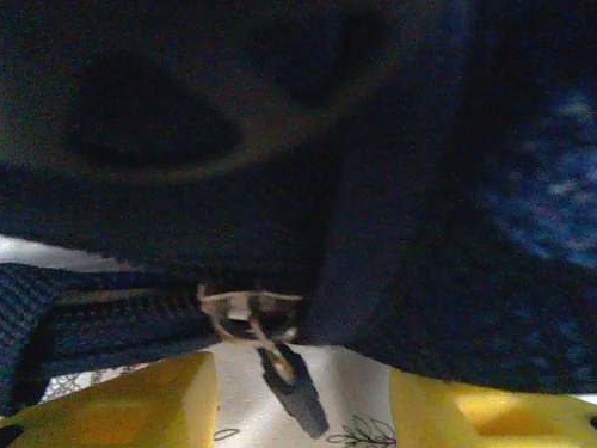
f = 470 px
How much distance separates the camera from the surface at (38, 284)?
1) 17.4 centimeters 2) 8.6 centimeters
2
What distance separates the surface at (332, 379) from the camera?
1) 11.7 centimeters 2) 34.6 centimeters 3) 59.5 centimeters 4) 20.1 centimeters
1
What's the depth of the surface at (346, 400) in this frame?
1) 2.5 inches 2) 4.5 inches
2
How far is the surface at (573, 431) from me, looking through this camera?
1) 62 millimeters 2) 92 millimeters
1
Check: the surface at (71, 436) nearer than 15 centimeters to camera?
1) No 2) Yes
2
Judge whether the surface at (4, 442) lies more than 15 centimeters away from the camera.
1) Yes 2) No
2
